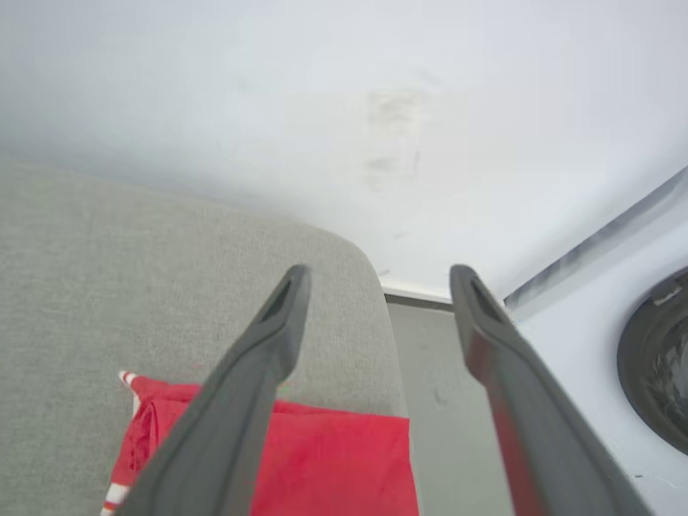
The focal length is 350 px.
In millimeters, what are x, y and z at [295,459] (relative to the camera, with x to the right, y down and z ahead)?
(-30, 124, 220)

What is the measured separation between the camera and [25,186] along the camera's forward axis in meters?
0.276

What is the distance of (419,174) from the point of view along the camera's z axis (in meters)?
0.584

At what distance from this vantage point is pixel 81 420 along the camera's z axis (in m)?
0.215

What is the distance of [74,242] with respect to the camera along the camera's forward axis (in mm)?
267

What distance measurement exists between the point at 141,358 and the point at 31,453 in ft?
0.235

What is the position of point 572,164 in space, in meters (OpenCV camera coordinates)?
(0.402, -0.166, 0.577)

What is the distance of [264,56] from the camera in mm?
419

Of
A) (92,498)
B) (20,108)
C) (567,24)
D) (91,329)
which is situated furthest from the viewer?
(20,108)

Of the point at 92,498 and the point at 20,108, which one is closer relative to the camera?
the point at 92,498

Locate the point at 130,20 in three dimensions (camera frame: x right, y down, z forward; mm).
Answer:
(-231, -258, 383)

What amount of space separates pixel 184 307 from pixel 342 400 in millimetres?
144

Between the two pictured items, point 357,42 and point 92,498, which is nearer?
point 92,498

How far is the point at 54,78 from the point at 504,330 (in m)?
0.572

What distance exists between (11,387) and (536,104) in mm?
624

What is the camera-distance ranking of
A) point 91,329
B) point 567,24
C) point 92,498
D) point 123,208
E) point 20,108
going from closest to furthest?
point 92,498 → point 91,329 → point 123,208 → point 567,24 → point 20,108

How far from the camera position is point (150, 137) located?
1.650ft

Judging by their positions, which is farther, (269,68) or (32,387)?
(269,68)

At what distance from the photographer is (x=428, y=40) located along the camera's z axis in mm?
407

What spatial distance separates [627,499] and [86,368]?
27.5 centimetres

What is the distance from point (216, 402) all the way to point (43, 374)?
0.221m

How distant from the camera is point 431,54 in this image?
16.58 inches

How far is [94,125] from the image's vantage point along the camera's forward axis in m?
0.484
